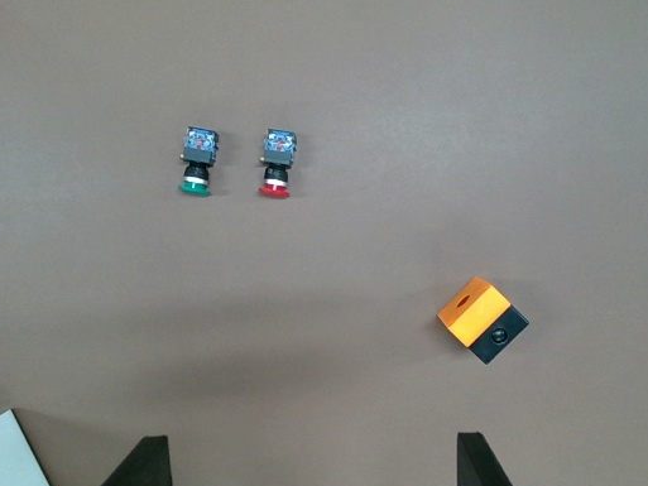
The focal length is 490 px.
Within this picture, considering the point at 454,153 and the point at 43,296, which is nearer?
the point at 454,153

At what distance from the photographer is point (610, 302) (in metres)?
0.62

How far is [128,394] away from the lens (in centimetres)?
66.4

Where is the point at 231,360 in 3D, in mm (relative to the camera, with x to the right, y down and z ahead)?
(-123, 157, 653)

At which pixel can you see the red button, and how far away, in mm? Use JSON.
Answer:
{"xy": [276, 167], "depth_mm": 606}

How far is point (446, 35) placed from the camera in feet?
1.98

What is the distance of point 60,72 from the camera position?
2.075 feet

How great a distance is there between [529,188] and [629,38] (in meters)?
0.22

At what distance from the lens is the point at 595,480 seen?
25.23 inches

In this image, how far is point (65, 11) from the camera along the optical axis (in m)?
0.63

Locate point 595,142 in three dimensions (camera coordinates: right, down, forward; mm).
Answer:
(343, -128, 603)

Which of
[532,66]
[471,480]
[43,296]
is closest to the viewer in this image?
[471,480]

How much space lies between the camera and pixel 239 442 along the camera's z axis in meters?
0.66

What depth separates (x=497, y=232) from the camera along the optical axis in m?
0.62

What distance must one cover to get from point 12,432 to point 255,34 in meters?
0.61

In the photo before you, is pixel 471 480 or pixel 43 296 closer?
pixel 471 480

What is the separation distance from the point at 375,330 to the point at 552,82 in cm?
38.3

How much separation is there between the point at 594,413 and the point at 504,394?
0.415ft
